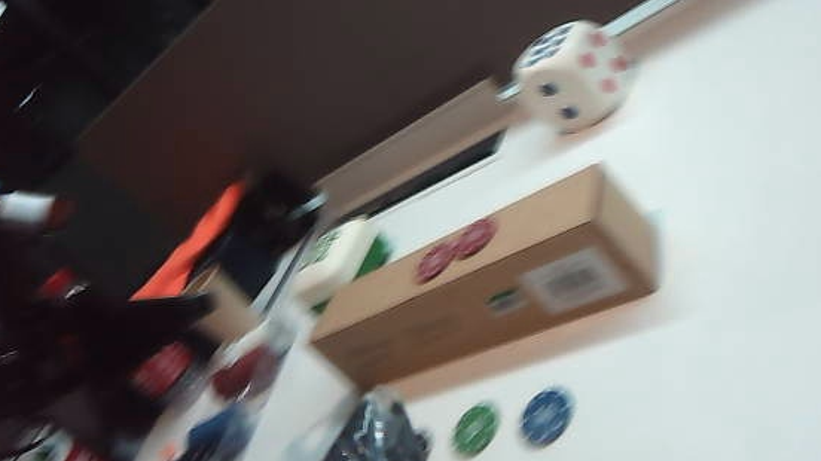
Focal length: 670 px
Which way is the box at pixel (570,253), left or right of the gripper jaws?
Right
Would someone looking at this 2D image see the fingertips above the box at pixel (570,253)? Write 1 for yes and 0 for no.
0
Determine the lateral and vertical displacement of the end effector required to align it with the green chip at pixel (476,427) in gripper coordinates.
Right 2.6 cm, then down 31.4 cm
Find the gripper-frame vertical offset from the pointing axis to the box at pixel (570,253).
Down 20.6 cm
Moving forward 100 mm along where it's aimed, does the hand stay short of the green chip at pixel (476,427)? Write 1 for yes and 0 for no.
1
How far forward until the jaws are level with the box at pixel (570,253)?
26.9 cm
